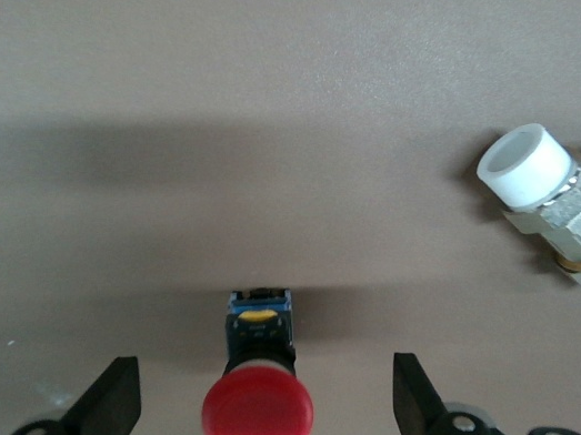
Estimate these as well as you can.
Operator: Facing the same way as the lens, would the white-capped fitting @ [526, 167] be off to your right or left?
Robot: right
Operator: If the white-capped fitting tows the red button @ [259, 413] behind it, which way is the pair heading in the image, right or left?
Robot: right
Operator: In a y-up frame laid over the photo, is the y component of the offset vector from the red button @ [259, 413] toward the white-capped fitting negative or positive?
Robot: positive
